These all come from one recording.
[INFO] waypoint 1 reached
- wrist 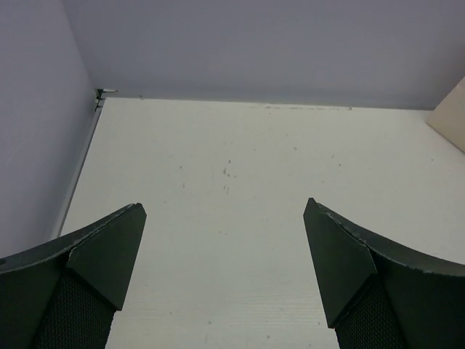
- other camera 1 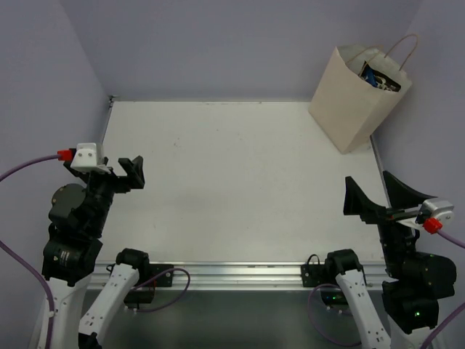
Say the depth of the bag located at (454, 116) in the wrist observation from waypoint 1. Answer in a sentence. The z-distance from the camera to the bag located at (454, 116) in the wrist observation from waypoint 1 is 0.709 m.
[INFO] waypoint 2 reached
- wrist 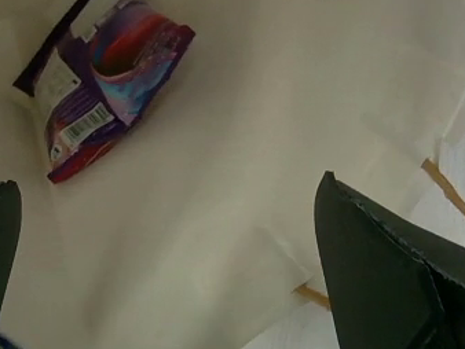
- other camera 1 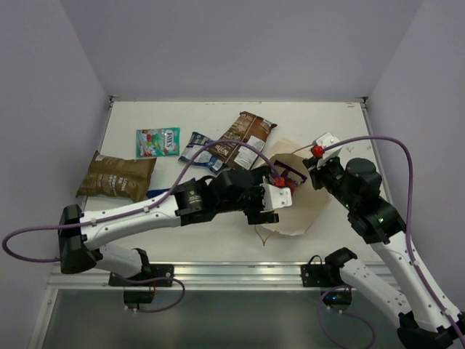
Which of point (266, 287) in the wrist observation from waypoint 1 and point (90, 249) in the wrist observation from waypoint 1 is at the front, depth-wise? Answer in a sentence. The nearer to the camera, of point (266, 287) in the wrist observation from waypoint 1 and point (90, 249) in the wrist observation from waypoint 1, is point (90, 249) in the wrist observation from waypoint 1.
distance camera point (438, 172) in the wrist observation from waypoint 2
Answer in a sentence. The camera is separated from point (438, 172) in the wrist observation from waypoint 2 by 0.355 m.
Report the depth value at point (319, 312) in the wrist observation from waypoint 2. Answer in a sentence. The estimated depth of point (319, 312) in the wrist observation from waypoint 2 from the camera is 0.371 m.
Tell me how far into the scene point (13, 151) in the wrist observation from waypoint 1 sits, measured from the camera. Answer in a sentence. The z-distance from the camera to point (13, 151) in the wrist observation from waypoint 1 is 0.438 m.
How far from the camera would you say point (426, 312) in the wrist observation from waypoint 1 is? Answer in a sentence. The distance between the camera and point (426, 312) in the wrist observation from waypoint 1 comes out to 0.063 m.
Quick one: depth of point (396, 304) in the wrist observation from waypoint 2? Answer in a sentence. The camera is separated from point (396, 304) in the wrist observation from waypoint 2 by 0.101 m.
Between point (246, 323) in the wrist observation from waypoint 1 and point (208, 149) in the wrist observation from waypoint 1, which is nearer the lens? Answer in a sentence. When point (208, 149) in the wrist observation from waypoint 1 and point (246, 323) in the wrist observation from waypoint 1 are compared by distance to the camera, the closer is point (246, 323) in the wrist observation from waypoint 1.
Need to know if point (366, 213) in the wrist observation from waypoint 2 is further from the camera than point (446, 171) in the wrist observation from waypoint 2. no
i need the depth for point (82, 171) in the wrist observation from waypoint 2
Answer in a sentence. Relative to the camera, point (82, 171) in the wrist observation from waypoint 2 sits at a depth of 0.350 m.
